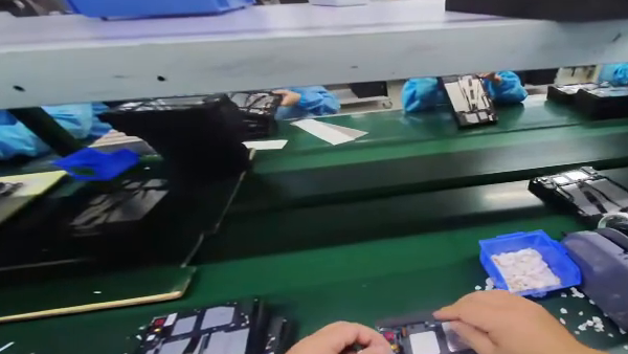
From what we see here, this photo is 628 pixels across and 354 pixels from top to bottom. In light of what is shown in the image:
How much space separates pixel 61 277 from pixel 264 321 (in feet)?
2.751

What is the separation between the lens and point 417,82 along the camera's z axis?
1.240 metres

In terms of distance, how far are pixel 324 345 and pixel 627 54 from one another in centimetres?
46.7

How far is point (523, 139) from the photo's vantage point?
1.075 m

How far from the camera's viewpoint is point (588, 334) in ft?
1.122

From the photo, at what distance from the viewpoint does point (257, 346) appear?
45.1cm

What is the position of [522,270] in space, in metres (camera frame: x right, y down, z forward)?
(0.341, 0.204, 0.471)

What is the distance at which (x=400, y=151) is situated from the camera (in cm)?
116.2

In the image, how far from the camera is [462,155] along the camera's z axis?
42.83 inches

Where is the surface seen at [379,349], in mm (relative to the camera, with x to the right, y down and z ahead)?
(51, 202, 269)

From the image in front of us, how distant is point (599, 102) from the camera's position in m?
0.987

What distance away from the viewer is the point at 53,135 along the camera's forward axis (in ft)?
3.878

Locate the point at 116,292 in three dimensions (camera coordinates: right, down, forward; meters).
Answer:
(-0.507, 0.414, 1.045)

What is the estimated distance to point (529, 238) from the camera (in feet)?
1.617
